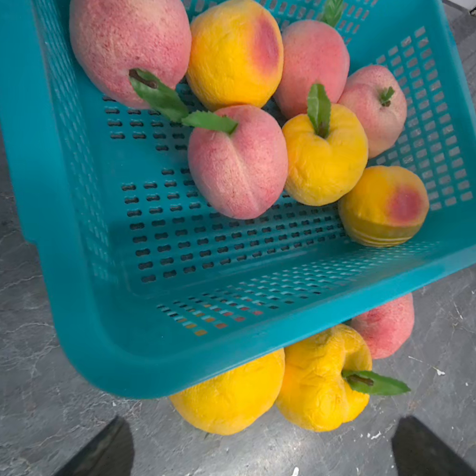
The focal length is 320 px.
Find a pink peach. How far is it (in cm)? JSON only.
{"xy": [129, 25], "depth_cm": 17.4}
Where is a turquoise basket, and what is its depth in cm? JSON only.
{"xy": [182, 291], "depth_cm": 23.0}
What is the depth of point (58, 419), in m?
0.186
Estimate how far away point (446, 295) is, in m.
0.407
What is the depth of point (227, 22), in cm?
20.7
